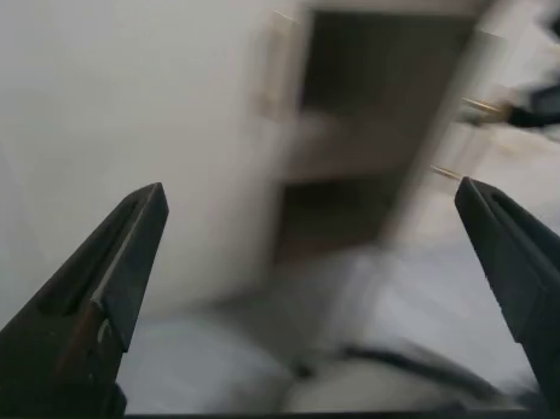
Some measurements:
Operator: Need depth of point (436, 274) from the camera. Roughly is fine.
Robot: approximately 114 cm
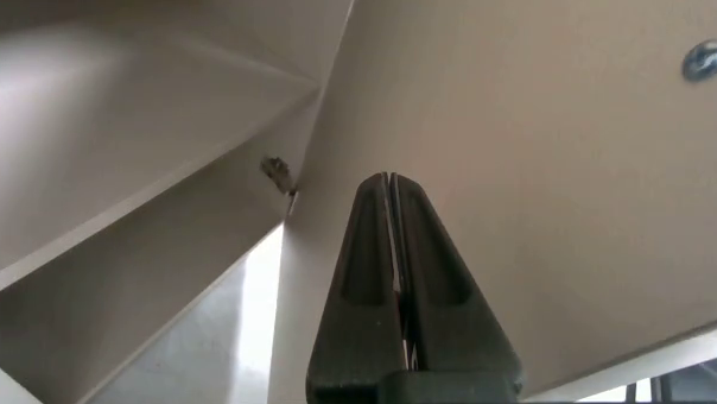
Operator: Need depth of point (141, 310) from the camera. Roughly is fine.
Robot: approximately 51 cm
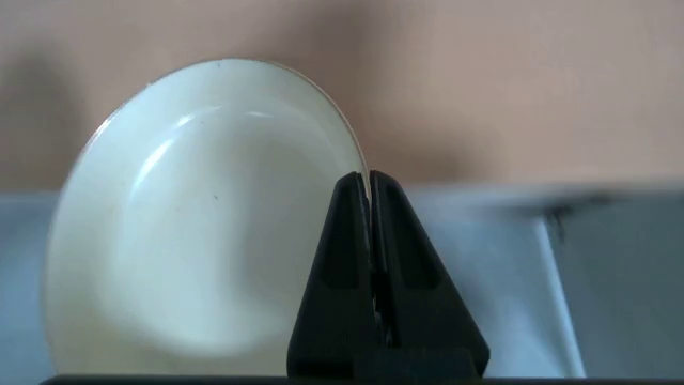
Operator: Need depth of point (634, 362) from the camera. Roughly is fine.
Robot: approximately 40 cm
